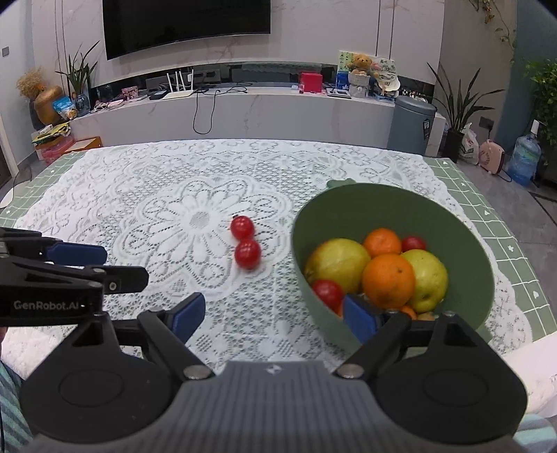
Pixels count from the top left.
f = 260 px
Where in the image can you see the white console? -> [243, 111]
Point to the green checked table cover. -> [487, 216]
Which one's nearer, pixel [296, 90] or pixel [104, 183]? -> pixel [104, 183]
